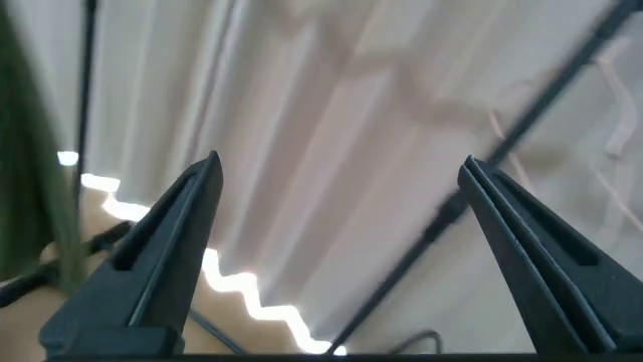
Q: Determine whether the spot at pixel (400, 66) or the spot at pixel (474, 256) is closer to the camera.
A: the spot at pixel (400, 66)
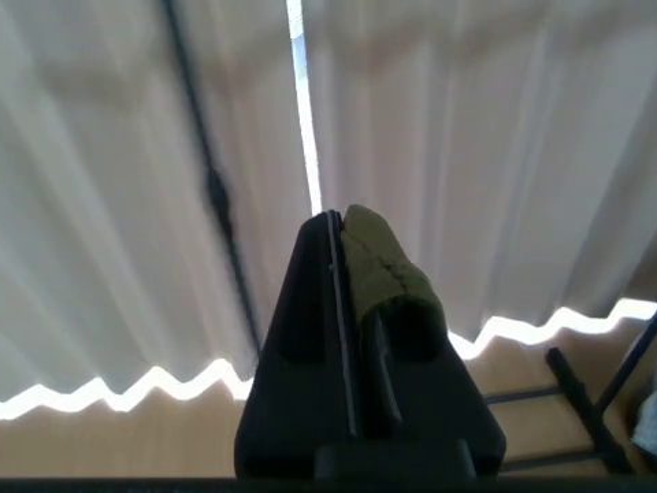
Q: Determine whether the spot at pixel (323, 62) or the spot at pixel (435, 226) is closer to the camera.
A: the spot at pixel (323, 62)
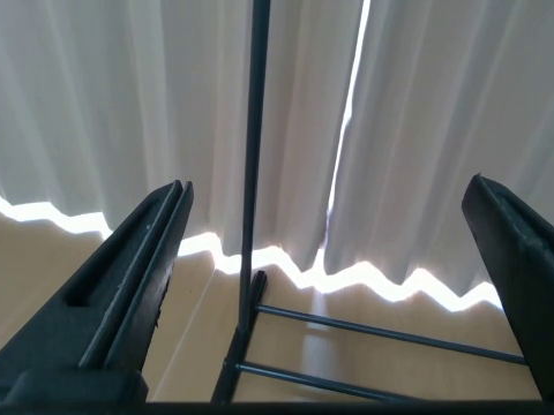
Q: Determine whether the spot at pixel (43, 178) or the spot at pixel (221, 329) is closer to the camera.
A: the spot at pixel (221, 329)
